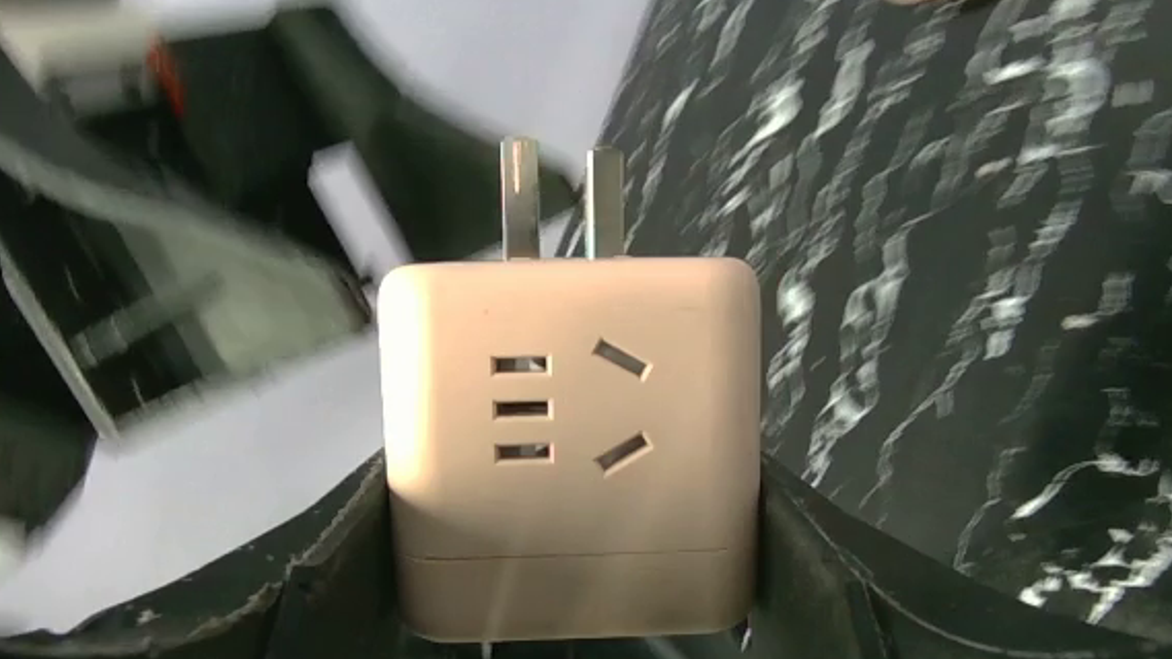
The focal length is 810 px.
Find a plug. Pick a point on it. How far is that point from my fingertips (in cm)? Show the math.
Where the fingertips would meet: pixel (577, 470), depth ≈ 14.9 cm
Plug: pixel (571, 402), depth ≈ 11.9 cm
Forward = object depth - fingertip depth = 11.9 - 14.9 = -3.0 cm
Right of the fingertips ≈ 0.0 cm
Down from the fingertips ≈ -1.4 cm
Straight-line distance = √(forward² + right² + down²) = √((-3.0)² + 0.0² + (-1.4)²) = 3.3 cm
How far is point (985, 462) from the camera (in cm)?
32.7
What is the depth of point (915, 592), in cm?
8.2
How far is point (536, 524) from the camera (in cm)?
12.0
